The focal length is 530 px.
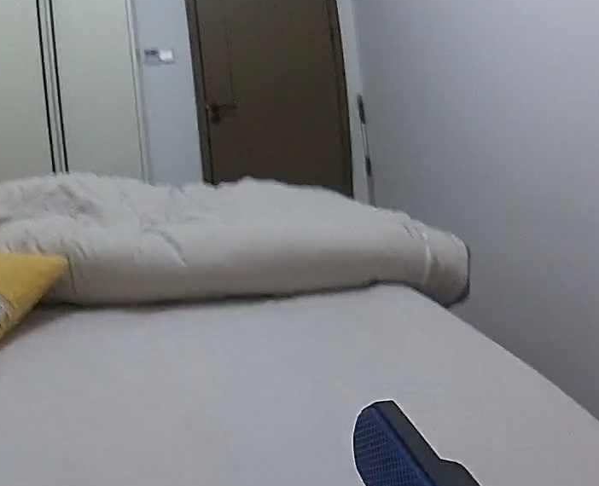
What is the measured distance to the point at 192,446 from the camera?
1.874 feet

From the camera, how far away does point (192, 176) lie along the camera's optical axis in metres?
2.810

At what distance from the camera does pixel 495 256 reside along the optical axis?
1889 millimetres

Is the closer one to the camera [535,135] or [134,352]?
[134,352]

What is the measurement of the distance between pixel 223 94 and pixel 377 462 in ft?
9.238

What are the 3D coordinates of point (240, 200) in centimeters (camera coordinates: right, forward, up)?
(-13.8, 123.0, 9.9)

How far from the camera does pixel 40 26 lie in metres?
2.025

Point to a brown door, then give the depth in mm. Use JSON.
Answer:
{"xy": [263, 48], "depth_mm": 2740}

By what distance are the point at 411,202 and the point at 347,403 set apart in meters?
1.985

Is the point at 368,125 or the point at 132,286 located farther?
the point at 368,125

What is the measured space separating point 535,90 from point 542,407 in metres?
1.171

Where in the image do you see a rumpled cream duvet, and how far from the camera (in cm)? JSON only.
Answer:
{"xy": [194, 244], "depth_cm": 100.8}

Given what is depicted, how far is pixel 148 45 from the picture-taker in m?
2.584

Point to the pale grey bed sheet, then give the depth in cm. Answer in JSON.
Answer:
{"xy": [237, 390], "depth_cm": 70.1}

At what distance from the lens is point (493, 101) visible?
1.731m

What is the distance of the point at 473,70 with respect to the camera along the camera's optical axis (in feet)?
5.917

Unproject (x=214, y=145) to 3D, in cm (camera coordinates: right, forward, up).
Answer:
(-45.1, 281.6, 53.4)

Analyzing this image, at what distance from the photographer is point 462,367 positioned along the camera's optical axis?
29.12 inches

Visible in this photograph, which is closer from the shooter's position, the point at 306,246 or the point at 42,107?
the point at 306,246

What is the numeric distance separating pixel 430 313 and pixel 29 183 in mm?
1029
